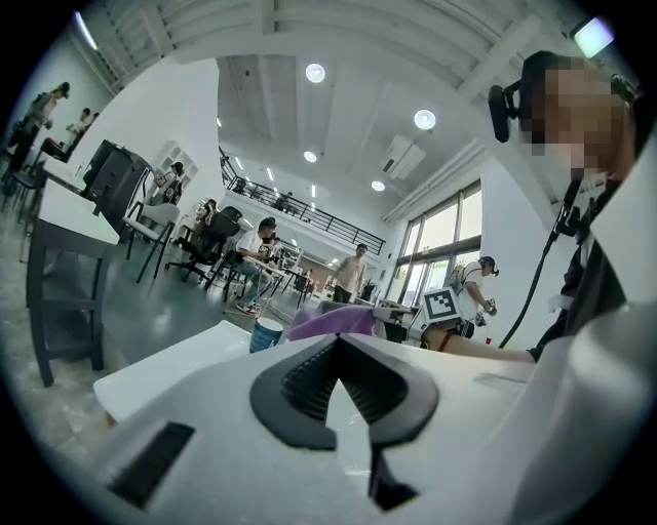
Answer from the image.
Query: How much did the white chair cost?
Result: The photo doesn't show what the white chair cost, so I can't tell.
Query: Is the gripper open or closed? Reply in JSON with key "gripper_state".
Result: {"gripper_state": "open"}
Query: how far is the cup at pixel x=268, y=335 from the point at x=420, y=272 in real life
Answer in metres. Number only.
Result: 4.89
Query: camera to the cup at pixel x=268, y=335 distance pls
Answer in metres. Number only.
Result: 0.33
Query: Is the separation between the point at x=458, y=325 and the camera under 0.1 m?
Result: No
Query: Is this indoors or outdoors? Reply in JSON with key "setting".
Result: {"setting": "indoors"}
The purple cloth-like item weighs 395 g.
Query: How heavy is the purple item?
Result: The purple item weighs 395 g.
